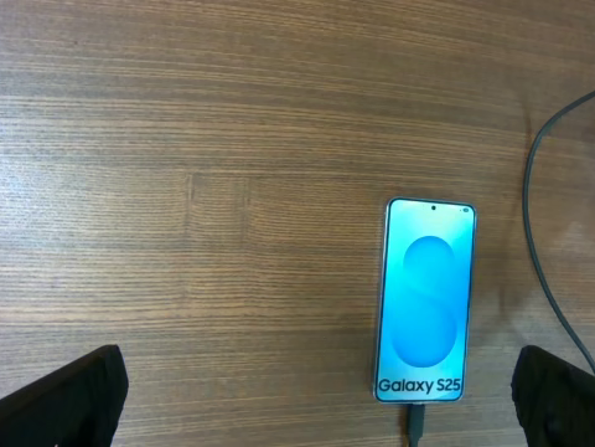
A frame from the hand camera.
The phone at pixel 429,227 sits twenty-nine centimetres from the camera.
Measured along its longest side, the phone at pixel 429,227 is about fourteen centimetres.
